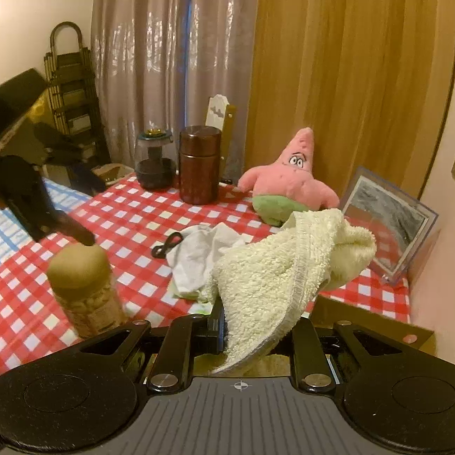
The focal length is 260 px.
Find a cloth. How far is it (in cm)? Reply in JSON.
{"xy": [191, 261], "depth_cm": 43.8}
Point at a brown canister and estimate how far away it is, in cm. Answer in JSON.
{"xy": [199, 142], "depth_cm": 59.6}
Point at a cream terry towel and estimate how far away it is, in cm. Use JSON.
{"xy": [265, 281], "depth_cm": 10.1}
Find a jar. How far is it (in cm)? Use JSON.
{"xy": [78, 272], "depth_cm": 28.7}
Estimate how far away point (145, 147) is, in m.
0.680
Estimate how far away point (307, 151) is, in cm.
59.7
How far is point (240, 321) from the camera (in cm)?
9.6
